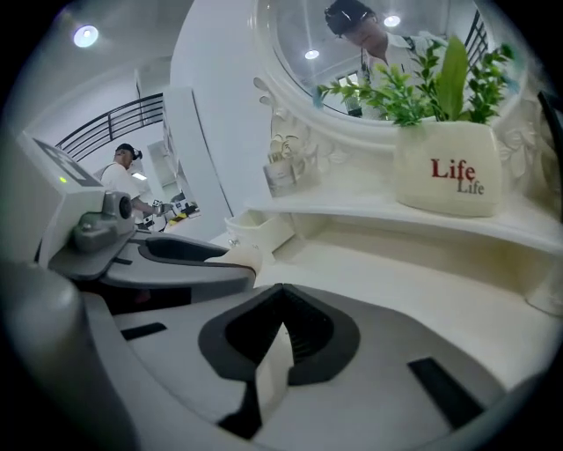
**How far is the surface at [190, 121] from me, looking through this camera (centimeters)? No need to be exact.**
81 cm

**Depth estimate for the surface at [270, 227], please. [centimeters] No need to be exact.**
24 cm

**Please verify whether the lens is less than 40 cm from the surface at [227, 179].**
No

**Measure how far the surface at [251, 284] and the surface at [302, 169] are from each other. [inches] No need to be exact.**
11 in

